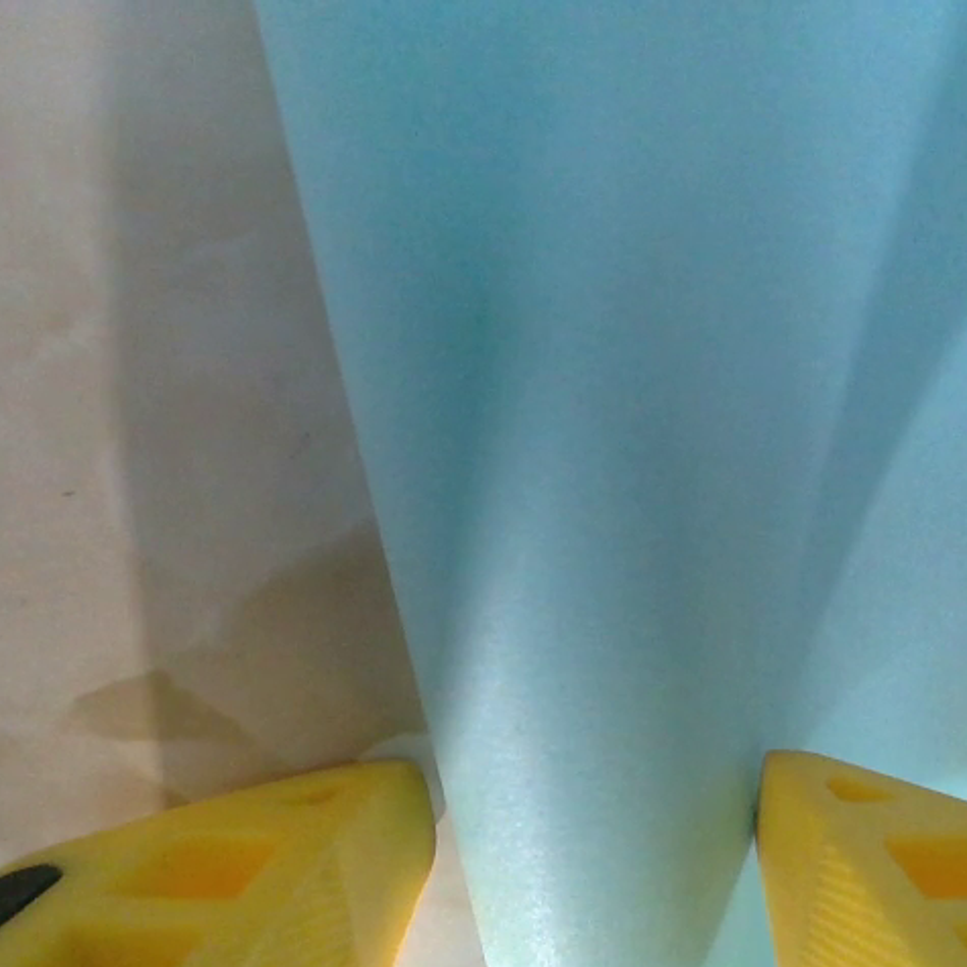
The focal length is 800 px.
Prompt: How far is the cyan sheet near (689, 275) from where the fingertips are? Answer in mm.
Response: 59

